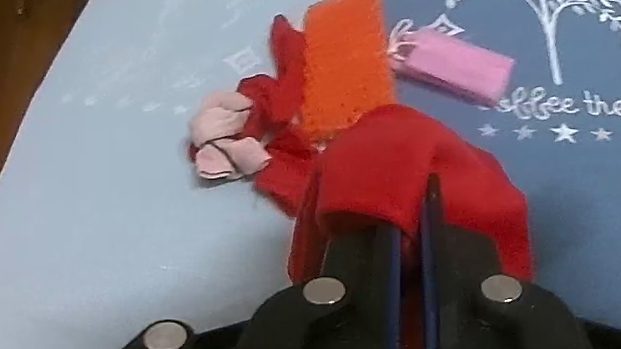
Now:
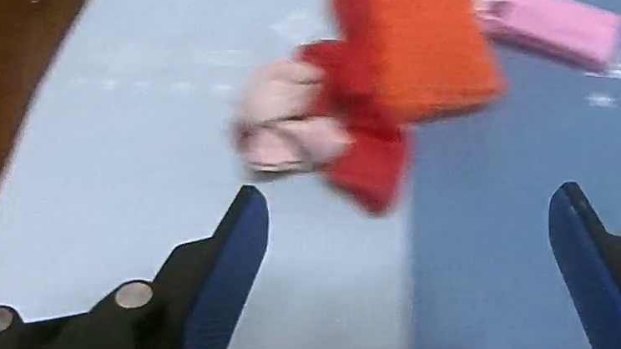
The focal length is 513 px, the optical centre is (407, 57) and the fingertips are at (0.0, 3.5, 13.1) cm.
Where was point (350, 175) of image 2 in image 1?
[270, 184]
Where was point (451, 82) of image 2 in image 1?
[359, 112]
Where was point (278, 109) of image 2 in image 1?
[218, 131]
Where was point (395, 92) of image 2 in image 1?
[311, 119]
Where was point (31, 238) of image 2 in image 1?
[14, 237]
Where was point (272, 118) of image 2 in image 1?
[214, 137]
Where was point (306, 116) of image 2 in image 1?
[239, 137]
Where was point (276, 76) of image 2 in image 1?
[218, 104]
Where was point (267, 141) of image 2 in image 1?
[209, 155]
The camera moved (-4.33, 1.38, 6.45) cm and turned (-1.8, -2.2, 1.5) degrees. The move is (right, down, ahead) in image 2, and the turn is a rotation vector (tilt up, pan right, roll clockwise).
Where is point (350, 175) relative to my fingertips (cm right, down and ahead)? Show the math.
Same point in image 1: (270, 184)
Lens distortion: too large to triangulate
Depth ≈ 24.4 cm
Right of the camera = (x − centre x) × depth ÷ focal length = (350 − 407) × 24.4 ÷ 513 = -2.7 cm
Down from the camera = (y − centre y) × depth ÷ focal length = (175 − 57) × 24.4 ÷ 513 = 5.6 cm
From the fingertips = (right, down, depth) − fingertips = (-2.7, 5.6, 24.4) − (0.0, 3.5, 13.1) = (-2.7, 2.1, 11.3) cm
Would closing now pinch that exact spot? no
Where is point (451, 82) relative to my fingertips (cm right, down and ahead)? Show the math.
Same point in image 1: (359, 112)
Lens distortion: small
Corrected for the turn = (359, 112) rotated by (1.8, 2.2, -1.5) degrees = (380, 97)
Shift in x = 380 − 451 = -71 px
Pixels from centre = 380 − 407 = -27 px
Depth = (focal length × move right − pixels from centre × move ahead) ÷ shift = (513 × (-4.33) − (-27) × 6.45) ÷ (-71) = (-2221.29 − (-174.15)) ÷ (-71) = -2047.14 ÷ (-71) = 28.8 cm
Right of the camera = (x − centre x) × depth ÷ focal length = (451 − 407) × 28.8 ÷ 513 = 2.5 cm
Down from the camera = (y − centre y) × depth ÷ focal length = (82 − 57) × 28.8 ÷ 513 = 1.4 cm
From the fingertips = (right, down, depth) − fingertips = (2.5, 1.4, 28.8) − (0.0, 3.5, 13.1) = (2.5, -2.1, 15.7) cm
Would closing now pinch that exact spot? no
